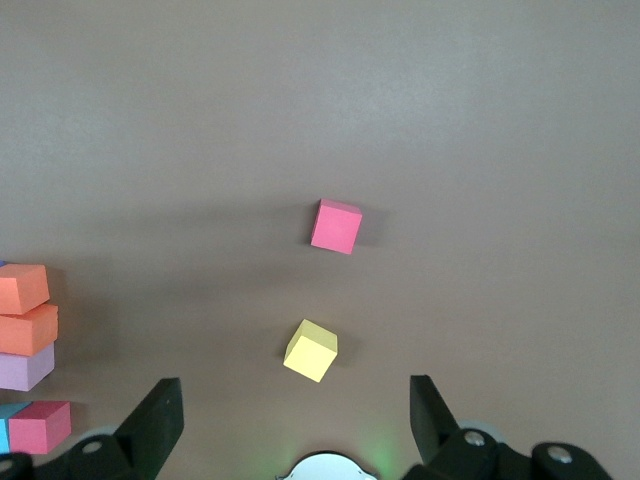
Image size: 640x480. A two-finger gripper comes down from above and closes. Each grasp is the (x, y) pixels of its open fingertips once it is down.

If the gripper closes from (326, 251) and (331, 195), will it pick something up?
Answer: Yes

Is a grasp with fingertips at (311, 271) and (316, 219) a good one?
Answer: No

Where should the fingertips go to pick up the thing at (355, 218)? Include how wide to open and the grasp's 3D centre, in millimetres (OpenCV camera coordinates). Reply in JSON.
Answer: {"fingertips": [[310, 218], [361, 232]], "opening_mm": 79, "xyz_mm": [20, -24, 570]}

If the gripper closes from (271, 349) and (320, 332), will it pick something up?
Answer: No

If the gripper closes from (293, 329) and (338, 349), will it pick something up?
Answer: Yes

